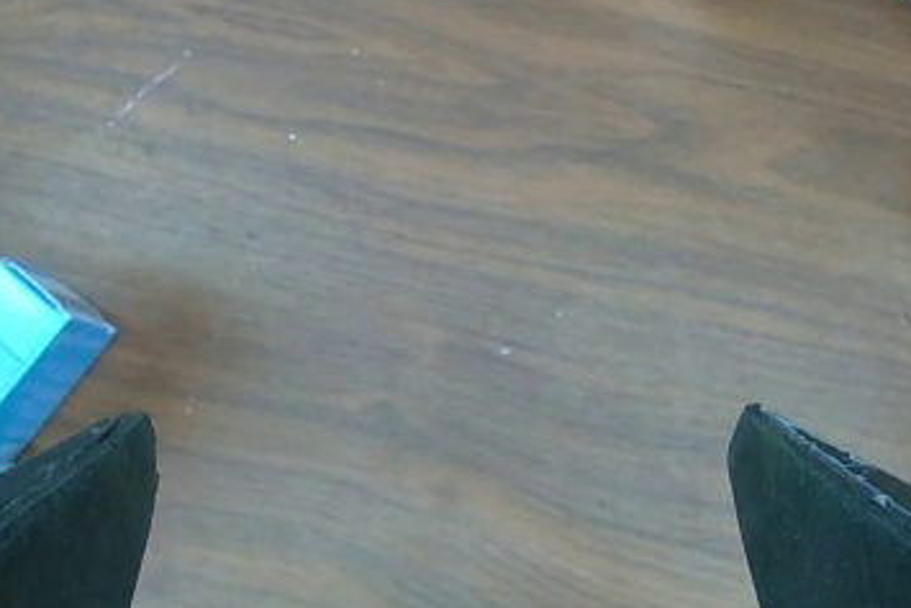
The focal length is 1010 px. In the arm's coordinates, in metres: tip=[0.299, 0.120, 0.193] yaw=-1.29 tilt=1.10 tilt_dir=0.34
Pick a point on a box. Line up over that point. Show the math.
Box: pixel (21, 337)
Going straight down, the gripper lands at: (514, 484)
Gap right in the picture ~ -0.151 m
Gap up in the picture ~ 0.044 m
Picture right, in the arm's axes = (cos(yaw), sin(yaw)) = (cos(-1.29), sin(-1.29)) = (0.277, -0.961)
Picture up, in the arm's axes = (-sin(yaw), cos(yaw)) = (0.961, 0.277)
Move = gap right * picture right + gap up * picture up = -0.151 * (0.277, -0.961) + 0.044 * (0.961, 0.277) = (0.000, 0.157) m
Target = tip + move = (0.299, 0.120) + (0.000, 0.157) = (0.299, 0.277) m
Length of the move = sqrt(0.000**2 + 0.157**2) = 0.157 m
Lined up before moving (within 0.02 m)? 0.157 >= 0.02, so no
